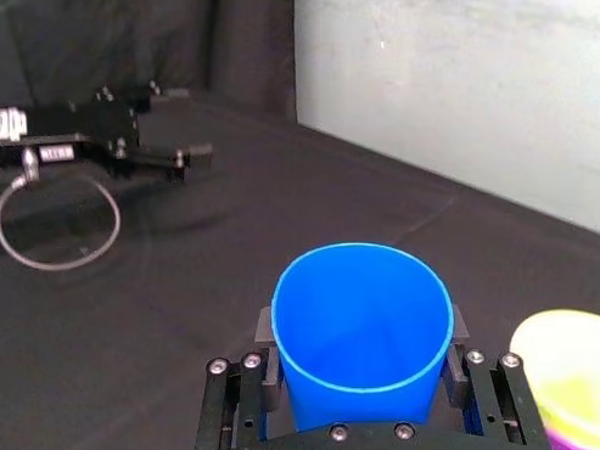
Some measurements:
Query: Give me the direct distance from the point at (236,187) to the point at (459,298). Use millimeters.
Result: 271mm
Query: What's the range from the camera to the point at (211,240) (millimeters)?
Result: 437mm
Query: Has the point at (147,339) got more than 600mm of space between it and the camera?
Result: no
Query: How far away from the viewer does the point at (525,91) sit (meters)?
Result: 0.693m
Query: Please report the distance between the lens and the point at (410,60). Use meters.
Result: 0.830m
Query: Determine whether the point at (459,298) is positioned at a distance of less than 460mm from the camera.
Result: yes
